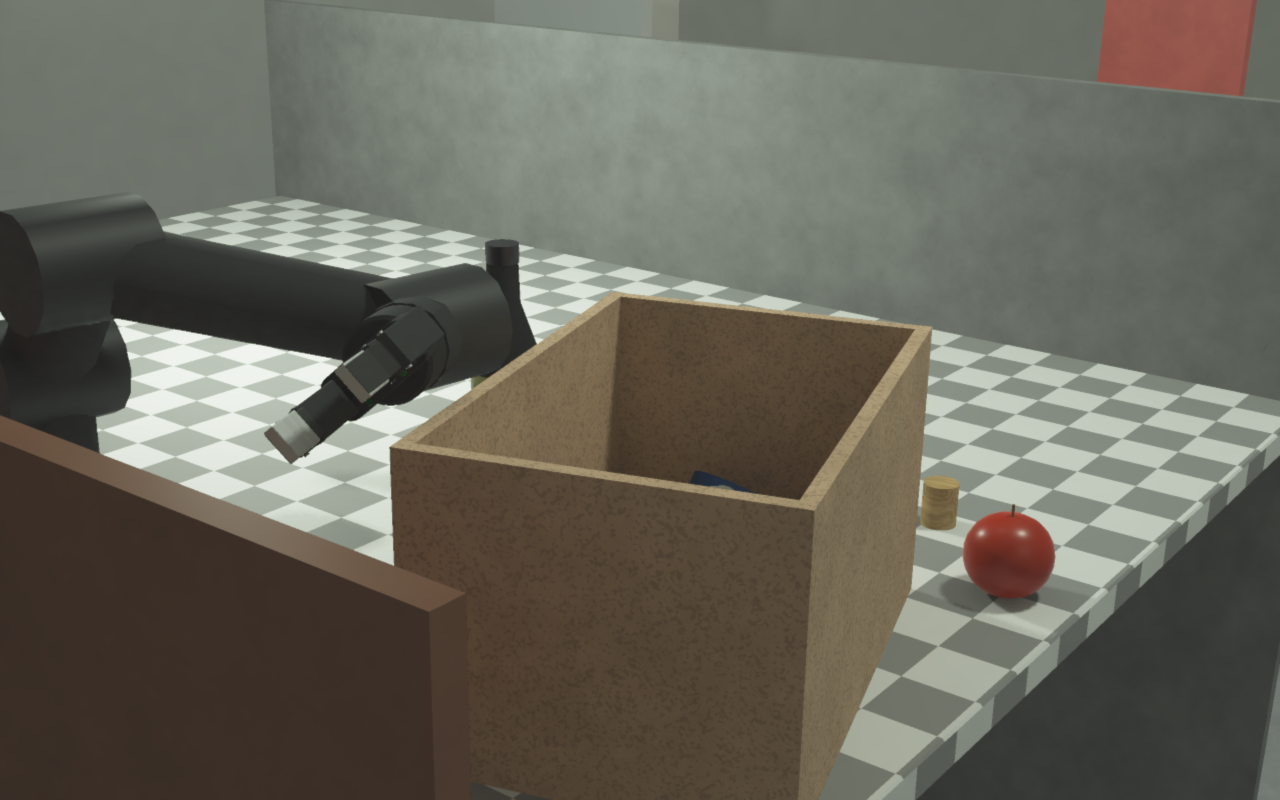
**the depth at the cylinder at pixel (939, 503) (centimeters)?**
Looks like 137 cm.

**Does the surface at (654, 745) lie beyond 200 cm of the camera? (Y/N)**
N

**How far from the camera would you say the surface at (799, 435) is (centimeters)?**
Roughly 125 cm.

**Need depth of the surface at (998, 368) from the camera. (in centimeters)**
Close to 182 cm.

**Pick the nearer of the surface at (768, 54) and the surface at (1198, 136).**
That's the surface at (1198, 136).

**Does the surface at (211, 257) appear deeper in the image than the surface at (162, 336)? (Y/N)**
N

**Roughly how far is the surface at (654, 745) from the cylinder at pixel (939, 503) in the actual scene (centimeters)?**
Roughly 51 cm.

